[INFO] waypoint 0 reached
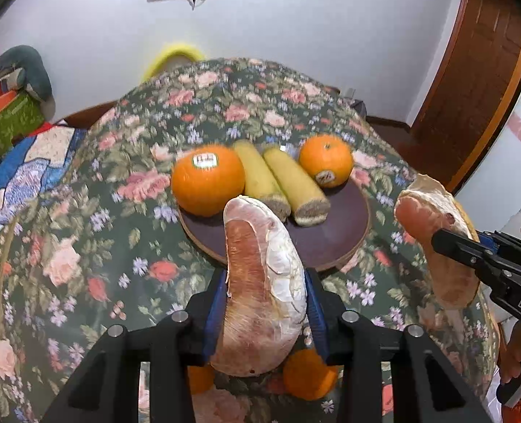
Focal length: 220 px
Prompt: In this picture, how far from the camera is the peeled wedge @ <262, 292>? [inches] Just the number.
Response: 4.0

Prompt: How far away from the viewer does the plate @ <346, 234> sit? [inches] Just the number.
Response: 7.6

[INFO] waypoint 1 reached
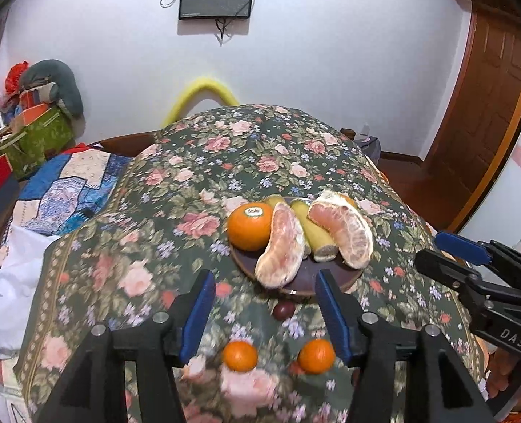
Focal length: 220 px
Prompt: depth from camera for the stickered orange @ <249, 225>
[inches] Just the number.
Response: 10.2

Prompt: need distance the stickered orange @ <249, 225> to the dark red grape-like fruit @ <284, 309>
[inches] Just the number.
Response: 4.1

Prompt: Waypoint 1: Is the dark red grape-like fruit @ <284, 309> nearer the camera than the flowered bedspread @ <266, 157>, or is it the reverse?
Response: dark red grape-like fruit

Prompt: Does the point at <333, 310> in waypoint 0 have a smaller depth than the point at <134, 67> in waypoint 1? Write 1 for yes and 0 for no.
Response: 1

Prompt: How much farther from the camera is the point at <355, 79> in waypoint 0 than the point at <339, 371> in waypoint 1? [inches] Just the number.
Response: 48.0

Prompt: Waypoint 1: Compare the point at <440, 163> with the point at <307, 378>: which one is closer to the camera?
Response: point at <307, 378>

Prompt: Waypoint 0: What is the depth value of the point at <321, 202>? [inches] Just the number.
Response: 7.7

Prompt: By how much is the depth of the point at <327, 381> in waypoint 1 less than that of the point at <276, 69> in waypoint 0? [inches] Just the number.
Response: 13.3

